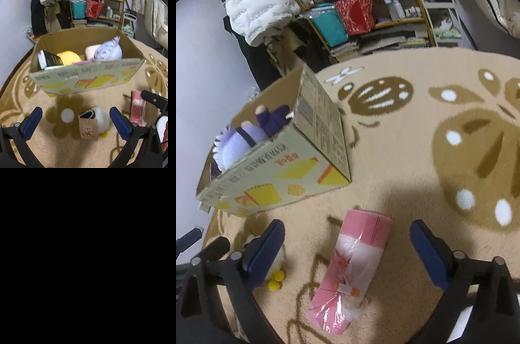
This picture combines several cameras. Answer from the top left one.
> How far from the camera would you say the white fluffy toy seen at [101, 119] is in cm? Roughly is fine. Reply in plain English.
From the viewpoint of this photo, the white fluffy toy seen at [101, 119] is 14 centimetres away.
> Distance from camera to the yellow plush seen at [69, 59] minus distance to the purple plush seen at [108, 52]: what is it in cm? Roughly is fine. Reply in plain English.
The yellow plush seen at [69, 59] is farther from the camera than the purple plush seen at [108, 52] by 8 centimetres.
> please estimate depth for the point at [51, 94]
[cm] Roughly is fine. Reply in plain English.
The camera is separated from the point at [51, 94] by 19 centimetres.
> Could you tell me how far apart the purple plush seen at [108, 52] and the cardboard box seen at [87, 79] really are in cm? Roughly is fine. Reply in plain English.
The direct distance between the purple plush seen at [108, 52] and the cardboard box seen at [87, 79] works out to 7 centimetres.
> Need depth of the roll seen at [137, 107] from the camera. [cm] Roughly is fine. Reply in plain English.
The distance between the lens and the roll seen at [137, 107] is 17 centimetres.
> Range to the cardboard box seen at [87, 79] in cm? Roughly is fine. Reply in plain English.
The camera sees the cardboard box seen at [87, 79] at a depth of 16 centimetres.
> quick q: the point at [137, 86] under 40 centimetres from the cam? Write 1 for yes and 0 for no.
1
